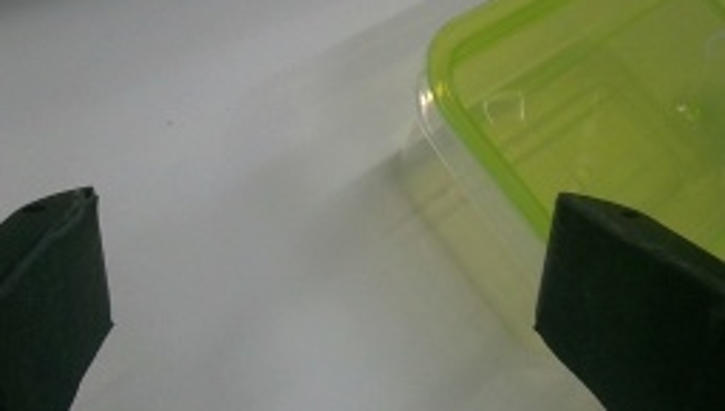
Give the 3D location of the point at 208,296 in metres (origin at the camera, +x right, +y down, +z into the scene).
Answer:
(-0.042, 0.024, 0.161)

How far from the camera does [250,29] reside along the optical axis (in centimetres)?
20.5

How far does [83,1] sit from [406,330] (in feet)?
0.46

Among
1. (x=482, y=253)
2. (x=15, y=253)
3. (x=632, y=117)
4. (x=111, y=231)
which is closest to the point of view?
(x=15, y=253)

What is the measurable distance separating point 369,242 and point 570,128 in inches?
3.34

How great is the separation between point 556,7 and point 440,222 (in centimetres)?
7.8

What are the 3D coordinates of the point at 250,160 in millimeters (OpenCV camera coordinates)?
(-34, -14, 184)

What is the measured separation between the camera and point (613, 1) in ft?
0.75

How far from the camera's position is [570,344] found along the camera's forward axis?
10.3 centimetres

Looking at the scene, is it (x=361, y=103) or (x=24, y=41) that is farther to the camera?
(x=361, y=103)

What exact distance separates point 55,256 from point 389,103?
149 millimetres

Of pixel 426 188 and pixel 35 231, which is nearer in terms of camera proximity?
pixel 35 231

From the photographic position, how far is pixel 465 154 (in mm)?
164

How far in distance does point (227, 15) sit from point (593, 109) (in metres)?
0.13

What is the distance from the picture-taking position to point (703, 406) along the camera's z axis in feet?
0.26

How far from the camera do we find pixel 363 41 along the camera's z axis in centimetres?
22.2

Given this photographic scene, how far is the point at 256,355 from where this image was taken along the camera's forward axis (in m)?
0.16

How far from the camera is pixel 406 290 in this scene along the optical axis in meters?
0.19

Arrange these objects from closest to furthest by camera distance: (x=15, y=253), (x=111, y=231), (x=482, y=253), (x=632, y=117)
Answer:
(x=15, y=253) → (x=111, y=231) → (x=482, y=253) → (x=632, y=117)

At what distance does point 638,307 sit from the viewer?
0.295 feet

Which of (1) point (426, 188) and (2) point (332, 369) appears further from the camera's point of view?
(1) point (426, 188)

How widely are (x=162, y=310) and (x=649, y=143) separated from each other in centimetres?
17.7

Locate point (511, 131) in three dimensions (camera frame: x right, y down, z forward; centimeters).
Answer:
(4.8, -2.4, 21.2)
